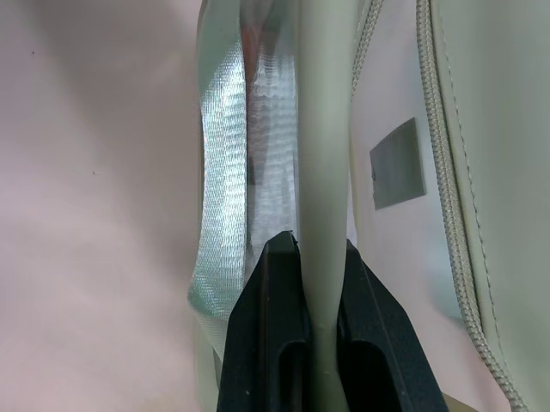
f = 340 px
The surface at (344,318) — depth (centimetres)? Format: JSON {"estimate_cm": 6.3}
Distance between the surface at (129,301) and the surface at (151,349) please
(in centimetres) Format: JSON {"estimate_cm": 2.8}
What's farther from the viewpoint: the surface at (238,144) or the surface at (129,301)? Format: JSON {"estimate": "surface at (129,301)"}
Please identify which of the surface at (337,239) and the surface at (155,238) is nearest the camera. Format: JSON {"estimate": "surface at (337,239)"}
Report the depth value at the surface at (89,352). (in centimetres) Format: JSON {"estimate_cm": 16.6}
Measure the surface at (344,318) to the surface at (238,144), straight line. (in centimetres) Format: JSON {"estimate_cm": 7.3}
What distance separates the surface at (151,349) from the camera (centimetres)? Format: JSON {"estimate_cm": 17.7}
